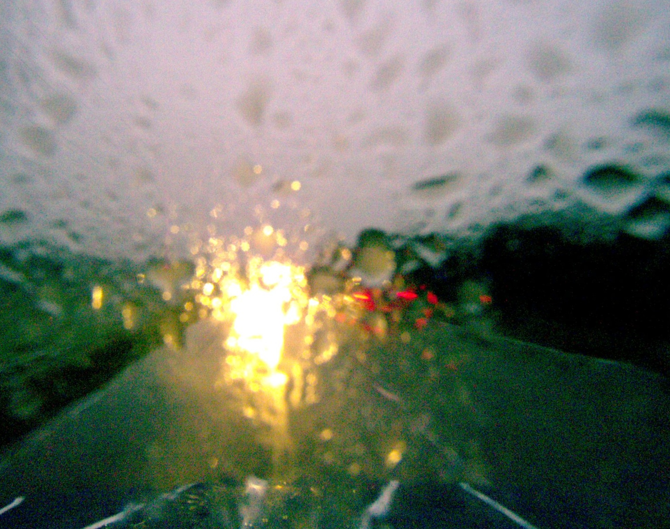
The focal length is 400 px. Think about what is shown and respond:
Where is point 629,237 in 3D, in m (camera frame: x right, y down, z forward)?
(9.08, -0.81, 14.77)

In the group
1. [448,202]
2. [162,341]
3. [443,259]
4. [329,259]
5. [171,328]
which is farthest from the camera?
[329,259]

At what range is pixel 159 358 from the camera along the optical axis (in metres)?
8.13

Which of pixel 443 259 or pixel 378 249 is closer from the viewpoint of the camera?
pixel 443 259

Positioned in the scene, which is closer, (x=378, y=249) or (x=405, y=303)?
(x=405, y=303)

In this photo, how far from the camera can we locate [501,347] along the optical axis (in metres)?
9.72

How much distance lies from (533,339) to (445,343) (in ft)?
6.52

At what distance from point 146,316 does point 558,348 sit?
51004mm

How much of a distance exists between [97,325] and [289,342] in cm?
3860

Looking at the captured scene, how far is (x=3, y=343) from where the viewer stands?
2757 centimetres

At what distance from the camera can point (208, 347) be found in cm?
945

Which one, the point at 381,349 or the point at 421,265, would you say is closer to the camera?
the point at 381,349

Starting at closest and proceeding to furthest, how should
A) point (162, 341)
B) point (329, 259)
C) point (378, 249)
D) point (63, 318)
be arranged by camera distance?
point (162, 341) < point (378, 249) < point (63, 318) < point (329, 259)

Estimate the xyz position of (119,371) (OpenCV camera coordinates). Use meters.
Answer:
(-4.07, 2.01, 6.88)

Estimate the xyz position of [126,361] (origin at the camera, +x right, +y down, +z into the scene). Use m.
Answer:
(-4.35, 2.00, 7.62)

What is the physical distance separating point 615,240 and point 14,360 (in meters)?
30.0

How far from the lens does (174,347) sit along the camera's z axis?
943cm

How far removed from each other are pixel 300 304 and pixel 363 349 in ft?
49.6

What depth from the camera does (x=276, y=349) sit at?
9125 mm

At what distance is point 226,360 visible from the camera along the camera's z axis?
770 centimetres

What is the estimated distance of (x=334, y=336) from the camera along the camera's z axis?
1117 centimetres

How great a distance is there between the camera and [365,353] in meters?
8.91

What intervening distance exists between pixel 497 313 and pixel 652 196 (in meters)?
6.68
